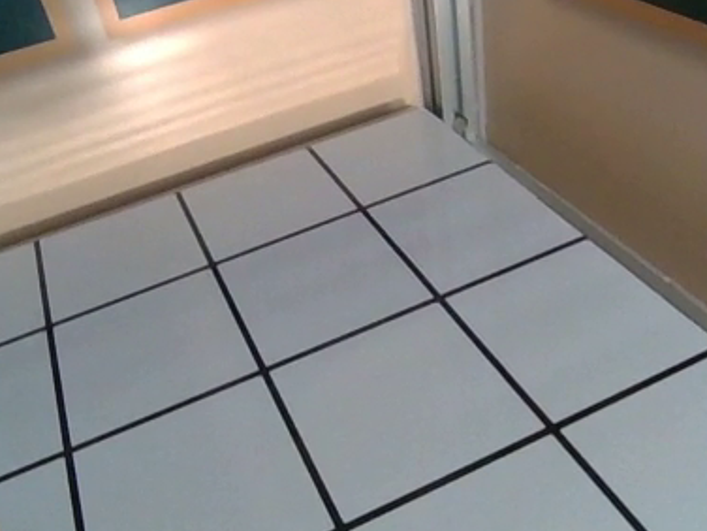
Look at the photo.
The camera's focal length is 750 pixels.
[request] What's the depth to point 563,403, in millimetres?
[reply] 332 millimetres.
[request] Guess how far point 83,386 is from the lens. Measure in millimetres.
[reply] 381 millimetres.
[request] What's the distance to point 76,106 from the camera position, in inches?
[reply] 19.7 inches.
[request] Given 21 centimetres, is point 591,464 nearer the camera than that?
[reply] No.
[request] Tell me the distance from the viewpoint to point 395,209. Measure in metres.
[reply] 0.466 metres.
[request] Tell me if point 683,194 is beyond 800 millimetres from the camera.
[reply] No.
